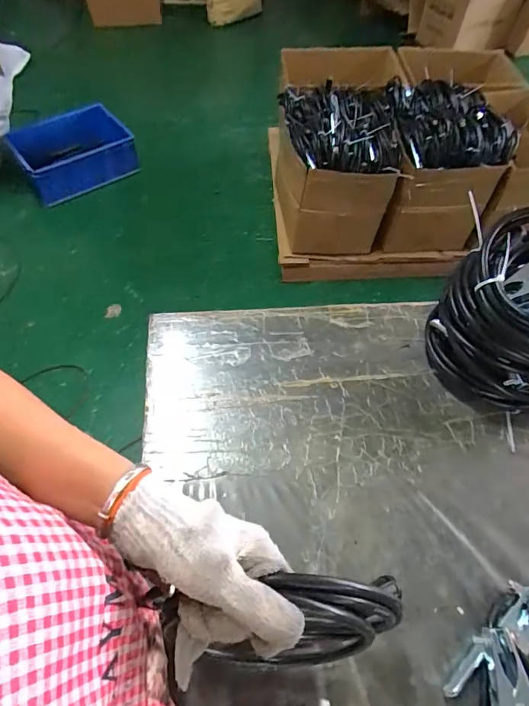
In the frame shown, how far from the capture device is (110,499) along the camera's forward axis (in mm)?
276

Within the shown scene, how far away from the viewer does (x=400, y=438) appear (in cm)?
53.6

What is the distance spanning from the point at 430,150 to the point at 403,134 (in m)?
0.090

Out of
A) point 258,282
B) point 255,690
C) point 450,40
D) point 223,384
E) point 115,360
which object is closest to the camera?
point 255,690

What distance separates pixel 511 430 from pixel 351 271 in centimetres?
111.5

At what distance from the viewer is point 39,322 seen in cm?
163.5

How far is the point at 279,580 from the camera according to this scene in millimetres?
281

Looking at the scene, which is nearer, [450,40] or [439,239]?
[439,239]

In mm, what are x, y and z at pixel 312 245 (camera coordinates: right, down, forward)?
(170, -375, 1504)

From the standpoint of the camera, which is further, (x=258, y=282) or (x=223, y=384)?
(x=258, y=282)

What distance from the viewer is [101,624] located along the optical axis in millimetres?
234

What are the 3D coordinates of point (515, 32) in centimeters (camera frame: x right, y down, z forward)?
(124.2, -158.5, 212.2)

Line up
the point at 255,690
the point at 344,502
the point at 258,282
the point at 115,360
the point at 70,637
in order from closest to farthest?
the point at 70,637 → the point at 255,690 → the point at 344,502 → the point at 115,360 → the point at 258,282

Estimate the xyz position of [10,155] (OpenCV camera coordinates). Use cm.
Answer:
(-112.9, -87.9, 190.6)

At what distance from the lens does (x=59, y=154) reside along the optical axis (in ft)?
6.305

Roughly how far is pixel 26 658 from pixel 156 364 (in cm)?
41.8

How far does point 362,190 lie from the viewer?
1294 millimetres

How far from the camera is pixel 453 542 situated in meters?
0.472

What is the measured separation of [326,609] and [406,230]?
4.449 ft

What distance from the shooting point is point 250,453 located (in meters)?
0.520

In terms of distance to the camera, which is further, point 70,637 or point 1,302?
point 1,302

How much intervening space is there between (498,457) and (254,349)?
1.110ft

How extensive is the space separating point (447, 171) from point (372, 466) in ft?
3.500
